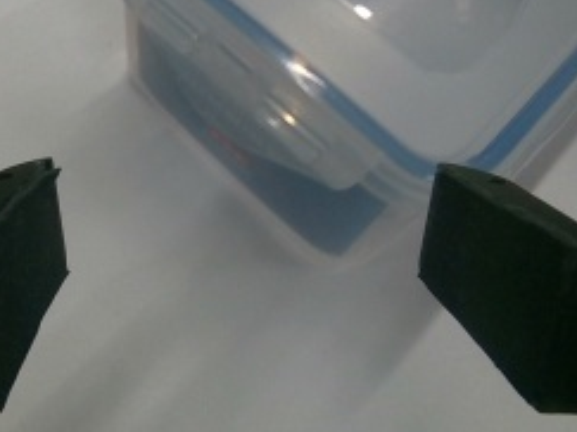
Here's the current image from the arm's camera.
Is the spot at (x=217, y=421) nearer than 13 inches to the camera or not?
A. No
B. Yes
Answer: B.
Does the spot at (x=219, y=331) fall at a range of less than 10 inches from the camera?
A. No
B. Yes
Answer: B.
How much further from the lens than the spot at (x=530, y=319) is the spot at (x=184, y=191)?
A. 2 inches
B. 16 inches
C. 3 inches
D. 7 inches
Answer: C.
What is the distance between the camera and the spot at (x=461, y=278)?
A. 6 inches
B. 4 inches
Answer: B.
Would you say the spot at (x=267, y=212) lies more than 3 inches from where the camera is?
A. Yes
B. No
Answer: A.
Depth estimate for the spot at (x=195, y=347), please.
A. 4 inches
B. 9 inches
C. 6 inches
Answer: C.
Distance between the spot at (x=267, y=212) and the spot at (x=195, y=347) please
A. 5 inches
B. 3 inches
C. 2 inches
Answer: C.
